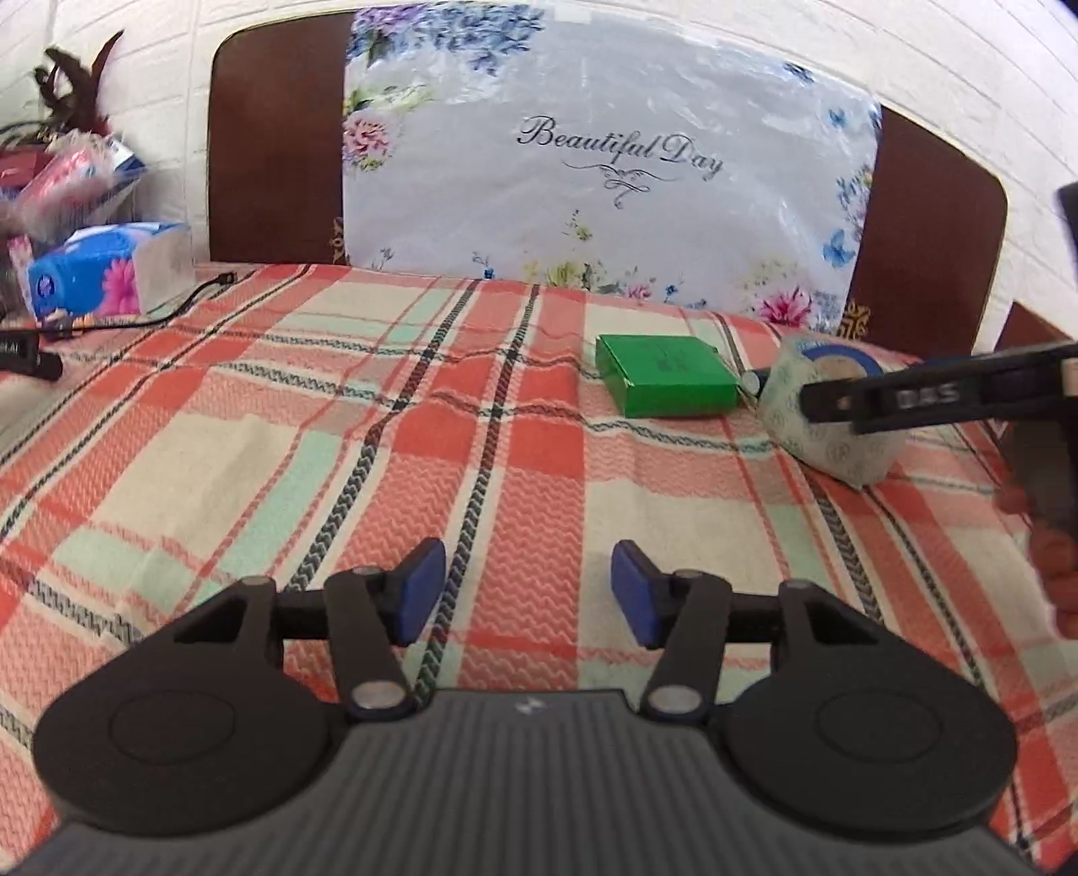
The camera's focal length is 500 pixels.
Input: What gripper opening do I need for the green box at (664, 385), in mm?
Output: approx. 71 mm
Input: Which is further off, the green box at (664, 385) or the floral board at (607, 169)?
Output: the floral board
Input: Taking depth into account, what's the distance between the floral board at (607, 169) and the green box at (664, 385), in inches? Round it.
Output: approx. 9 in
